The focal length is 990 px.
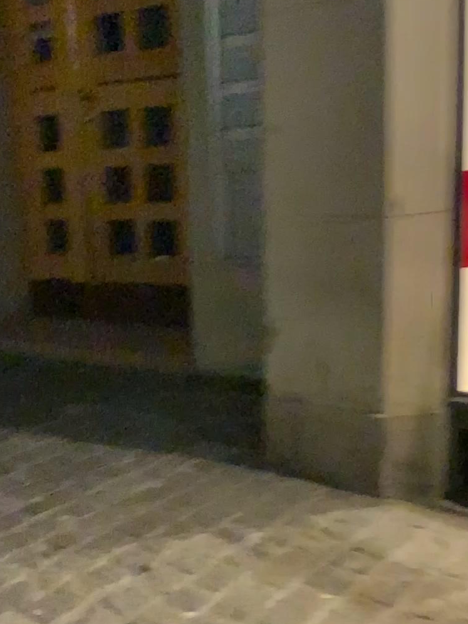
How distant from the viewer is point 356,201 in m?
2.66

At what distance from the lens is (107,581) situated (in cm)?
228

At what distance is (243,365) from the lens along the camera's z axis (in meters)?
3.61

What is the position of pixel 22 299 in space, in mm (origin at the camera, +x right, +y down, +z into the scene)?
(-1026, -61, 4781)

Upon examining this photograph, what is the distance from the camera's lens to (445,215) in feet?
8.88

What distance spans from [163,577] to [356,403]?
2.54 feet

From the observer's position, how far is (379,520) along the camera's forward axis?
260 centimetres

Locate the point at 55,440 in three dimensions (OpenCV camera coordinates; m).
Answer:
(-0.58, 0.42, 3.20)

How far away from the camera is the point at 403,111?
2611 mm

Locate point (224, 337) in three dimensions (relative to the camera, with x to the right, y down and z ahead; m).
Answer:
(-0.03, 0.09, 3.60)

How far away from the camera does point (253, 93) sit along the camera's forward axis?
3.27m

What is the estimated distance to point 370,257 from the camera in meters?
2.66

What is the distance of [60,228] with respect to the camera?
180 inches
